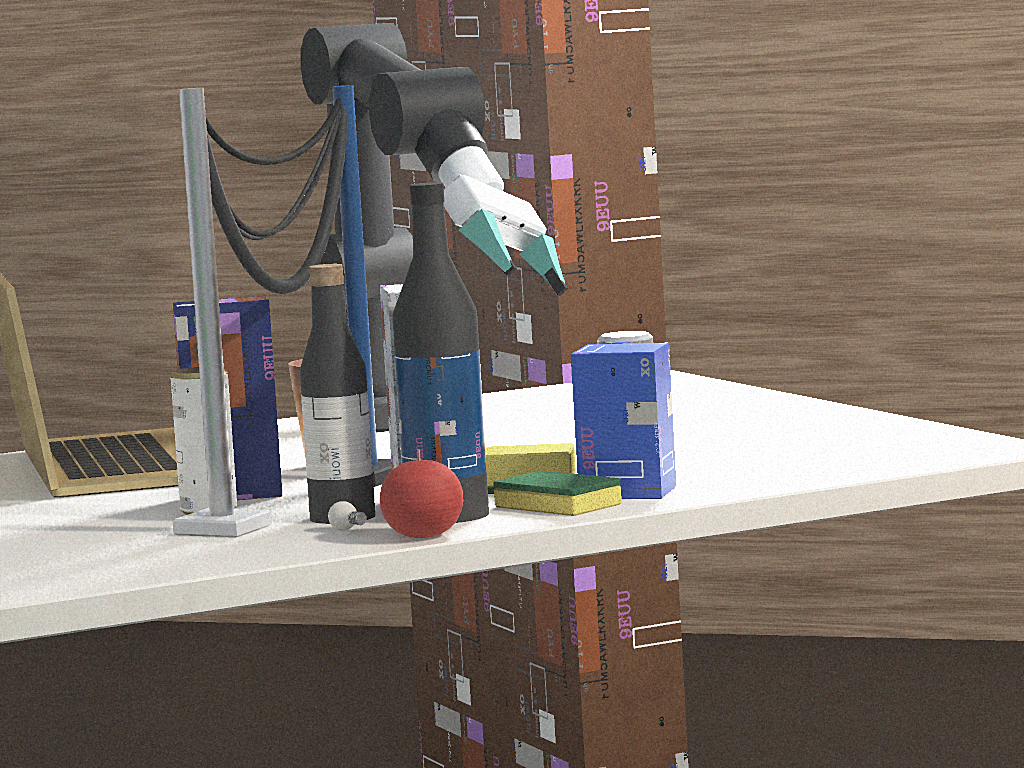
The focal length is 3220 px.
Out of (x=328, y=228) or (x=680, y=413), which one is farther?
(x=680, y=413)

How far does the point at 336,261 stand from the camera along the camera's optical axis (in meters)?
3.43

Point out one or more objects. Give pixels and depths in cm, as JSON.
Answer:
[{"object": "box", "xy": [625, 416], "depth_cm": 293.0}, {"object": "bulb", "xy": [345, 516], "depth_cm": 285.3}]

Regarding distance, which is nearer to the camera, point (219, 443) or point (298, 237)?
point (219, 443)

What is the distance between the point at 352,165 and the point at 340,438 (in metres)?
0.32

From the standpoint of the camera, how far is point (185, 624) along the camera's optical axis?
6.97 metres

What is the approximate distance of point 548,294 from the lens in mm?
4851

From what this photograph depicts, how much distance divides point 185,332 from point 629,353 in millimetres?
429

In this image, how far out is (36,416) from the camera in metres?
3.12

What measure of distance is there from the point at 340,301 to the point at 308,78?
1.971ft

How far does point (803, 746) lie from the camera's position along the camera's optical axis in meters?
5.62

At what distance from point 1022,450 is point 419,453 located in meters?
0.63

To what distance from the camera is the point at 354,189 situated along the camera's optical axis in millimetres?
3087

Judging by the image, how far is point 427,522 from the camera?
2.78m

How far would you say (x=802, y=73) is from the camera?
249.11 inches

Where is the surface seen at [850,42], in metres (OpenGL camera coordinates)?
(0.661, 0.667, -6.284)

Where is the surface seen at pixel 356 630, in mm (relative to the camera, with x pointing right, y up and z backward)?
(-329, -521, -6803)

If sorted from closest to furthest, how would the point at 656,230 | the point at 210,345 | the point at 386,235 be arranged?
the point at 210,345 < the point at 386,235 < the point at 656,230
